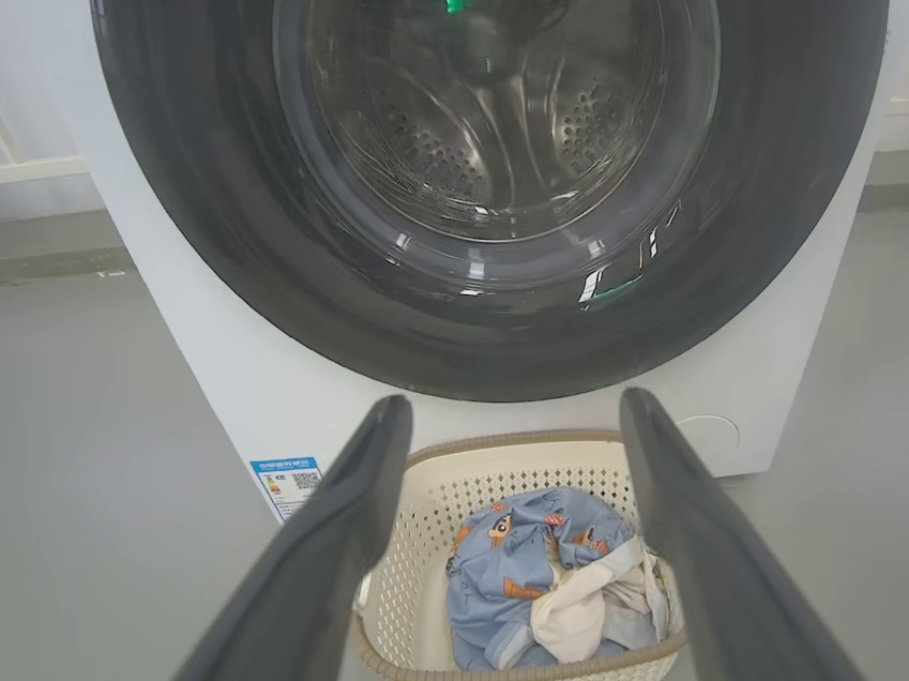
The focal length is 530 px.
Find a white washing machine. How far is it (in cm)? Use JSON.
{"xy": [475, 160], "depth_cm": 43.3}
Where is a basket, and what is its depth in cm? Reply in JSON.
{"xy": [467, 472], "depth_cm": 53.4}
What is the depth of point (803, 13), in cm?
31.2
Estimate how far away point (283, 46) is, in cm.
32.6
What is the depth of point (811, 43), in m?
0.319
